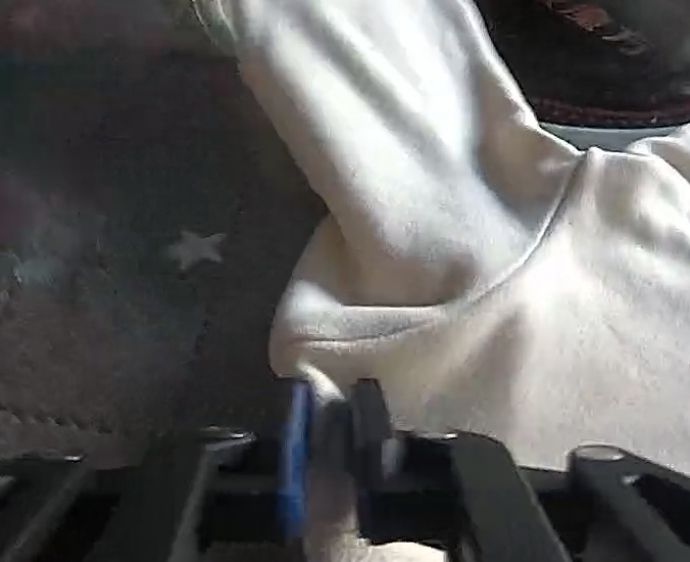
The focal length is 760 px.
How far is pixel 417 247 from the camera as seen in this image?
172mm

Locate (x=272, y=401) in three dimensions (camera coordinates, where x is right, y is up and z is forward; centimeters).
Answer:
(-1.7, -2.9, 18.2)

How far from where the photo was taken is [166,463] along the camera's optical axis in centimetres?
8.7

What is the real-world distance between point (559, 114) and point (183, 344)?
0.165 meters

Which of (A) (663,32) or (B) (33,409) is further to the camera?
(A) (663,32)

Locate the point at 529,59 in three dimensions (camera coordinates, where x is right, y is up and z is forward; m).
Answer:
(0.076, 0.090, 0.299)

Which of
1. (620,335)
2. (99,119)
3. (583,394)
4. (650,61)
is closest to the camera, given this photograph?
(583,394)

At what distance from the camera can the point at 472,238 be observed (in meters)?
0.182

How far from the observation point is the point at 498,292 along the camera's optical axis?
0.168 m

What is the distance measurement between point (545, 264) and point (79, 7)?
0.754 ft

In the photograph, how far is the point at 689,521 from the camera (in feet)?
0.248

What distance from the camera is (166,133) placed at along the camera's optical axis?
0.249m

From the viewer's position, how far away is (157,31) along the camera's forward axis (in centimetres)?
29.2

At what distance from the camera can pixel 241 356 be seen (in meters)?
0.191

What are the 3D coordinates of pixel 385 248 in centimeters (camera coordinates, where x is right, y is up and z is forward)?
(0.9, 0.7, 17.2)

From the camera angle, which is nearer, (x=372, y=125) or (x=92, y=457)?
(x=92, y=457)

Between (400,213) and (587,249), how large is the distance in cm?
6.2

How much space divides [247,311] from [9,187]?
93mm

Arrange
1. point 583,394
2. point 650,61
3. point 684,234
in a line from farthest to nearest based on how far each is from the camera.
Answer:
point 650,61 > point 684,234 > point 583,394

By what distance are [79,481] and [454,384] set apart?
9.1cm

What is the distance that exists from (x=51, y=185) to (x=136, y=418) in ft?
0.302

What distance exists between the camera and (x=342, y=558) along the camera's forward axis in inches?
5.33

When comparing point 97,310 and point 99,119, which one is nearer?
point 97,310
